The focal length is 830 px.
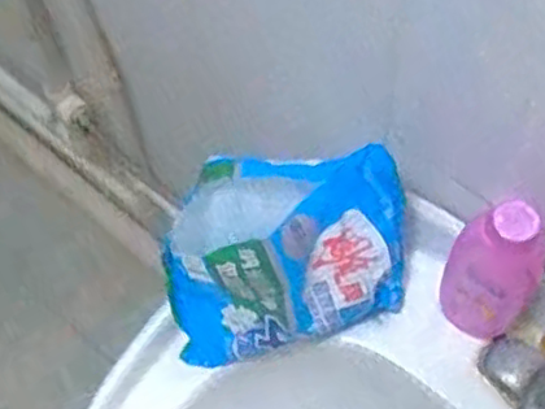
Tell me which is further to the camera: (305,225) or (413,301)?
(413,301)

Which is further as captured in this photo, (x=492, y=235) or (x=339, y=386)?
(x=339, y=386)

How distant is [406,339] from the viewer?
644 mm

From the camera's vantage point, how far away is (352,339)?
653mm

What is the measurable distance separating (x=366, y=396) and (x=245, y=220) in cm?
19.8

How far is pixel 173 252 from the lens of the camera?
0.58 m

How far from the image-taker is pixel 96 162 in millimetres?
1330

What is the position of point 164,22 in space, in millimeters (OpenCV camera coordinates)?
(-154, -258, 1200)

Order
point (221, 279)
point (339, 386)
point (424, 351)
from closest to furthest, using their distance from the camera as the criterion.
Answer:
point (221, 279), point (424, 351), point (339, 386)

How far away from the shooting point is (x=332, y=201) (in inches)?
22.44

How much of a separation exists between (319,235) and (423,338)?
0.14m

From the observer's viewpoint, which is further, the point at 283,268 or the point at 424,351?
the point at 424,351

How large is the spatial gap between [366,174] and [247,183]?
0.09m

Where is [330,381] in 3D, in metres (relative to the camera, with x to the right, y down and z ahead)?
(0.050, 0.153, 0.709)

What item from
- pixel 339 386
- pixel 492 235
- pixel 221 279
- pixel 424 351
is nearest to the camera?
pixel 492 235

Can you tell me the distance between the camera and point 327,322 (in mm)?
609

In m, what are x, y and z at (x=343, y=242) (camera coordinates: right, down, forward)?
(0.050, 0.027, 0.582)

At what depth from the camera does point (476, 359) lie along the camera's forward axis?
0.63 metres

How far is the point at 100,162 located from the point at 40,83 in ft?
0.70

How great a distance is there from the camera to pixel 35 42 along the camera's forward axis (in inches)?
53.89

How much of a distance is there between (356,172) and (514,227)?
117 mm

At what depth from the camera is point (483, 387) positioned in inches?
24.62

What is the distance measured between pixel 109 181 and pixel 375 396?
74.2cm
